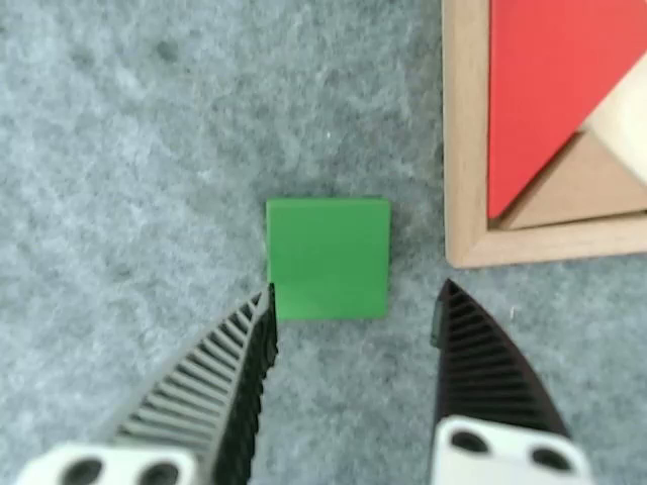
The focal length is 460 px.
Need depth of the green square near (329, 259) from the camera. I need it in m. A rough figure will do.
0.13 meters
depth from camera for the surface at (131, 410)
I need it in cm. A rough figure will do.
9 centimeters
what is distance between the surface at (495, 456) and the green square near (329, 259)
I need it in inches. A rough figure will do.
3 inches
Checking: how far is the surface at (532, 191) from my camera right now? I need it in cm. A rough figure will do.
13 centimeters
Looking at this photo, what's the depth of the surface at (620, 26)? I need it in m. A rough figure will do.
0.12 meters
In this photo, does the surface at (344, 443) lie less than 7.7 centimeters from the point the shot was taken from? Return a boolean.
false
